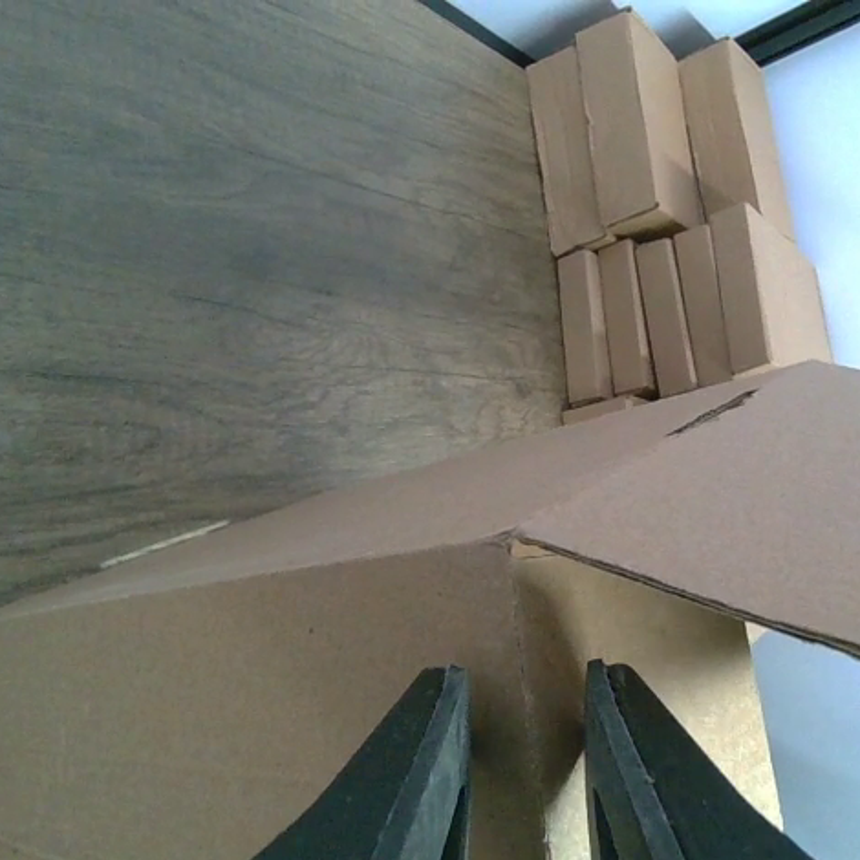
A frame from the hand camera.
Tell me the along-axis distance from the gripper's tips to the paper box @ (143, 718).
roughly 37 millimeters

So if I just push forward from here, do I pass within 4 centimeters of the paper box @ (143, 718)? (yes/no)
no

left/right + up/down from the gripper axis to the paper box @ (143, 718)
left by 78 millimeters; down by 40 millimeters

